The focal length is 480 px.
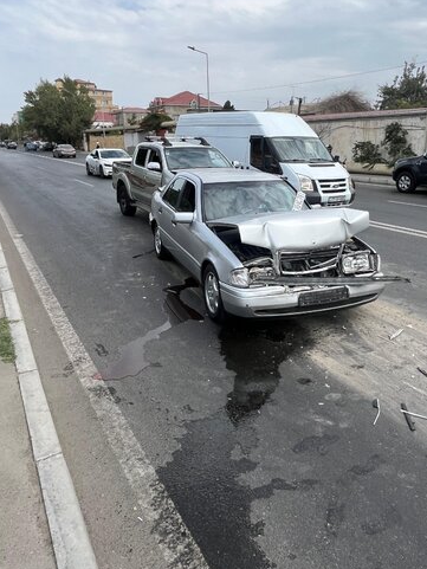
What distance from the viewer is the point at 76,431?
134 inches

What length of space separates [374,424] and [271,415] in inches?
28.3

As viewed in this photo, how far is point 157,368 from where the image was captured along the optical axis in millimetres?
4297

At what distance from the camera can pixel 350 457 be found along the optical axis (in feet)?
10.2

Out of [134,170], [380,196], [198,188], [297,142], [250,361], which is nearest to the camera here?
[250,361]

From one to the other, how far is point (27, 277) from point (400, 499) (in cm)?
588

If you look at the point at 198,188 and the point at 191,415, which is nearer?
the point at 191,415

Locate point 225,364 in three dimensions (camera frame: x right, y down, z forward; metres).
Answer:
(0.11, 0.70, 4.30)

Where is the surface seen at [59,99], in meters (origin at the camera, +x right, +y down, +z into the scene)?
(-25.12, -30.17, 78.38)

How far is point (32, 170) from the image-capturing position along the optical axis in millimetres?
30156

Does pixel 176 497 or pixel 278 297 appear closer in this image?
pixel 176 497

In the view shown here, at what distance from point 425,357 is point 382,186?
17166mm

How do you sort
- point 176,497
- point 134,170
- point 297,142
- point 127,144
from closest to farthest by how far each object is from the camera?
point 176,497
point 134,170
point 297,142
point 127,144

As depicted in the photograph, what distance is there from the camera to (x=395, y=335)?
4.80 meters

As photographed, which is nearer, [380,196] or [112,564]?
[112,564]

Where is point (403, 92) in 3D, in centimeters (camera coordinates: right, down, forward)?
(2118, -2131, 5217)

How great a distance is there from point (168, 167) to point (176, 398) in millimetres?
6509

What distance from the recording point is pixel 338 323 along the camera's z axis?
16.7 feet

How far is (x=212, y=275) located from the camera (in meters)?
5.11

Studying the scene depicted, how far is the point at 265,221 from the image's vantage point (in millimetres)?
4674

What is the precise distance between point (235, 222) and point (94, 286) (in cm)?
245

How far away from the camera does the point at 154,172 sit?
9.91 m

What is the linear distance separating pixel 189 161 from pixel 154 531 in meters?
8.15
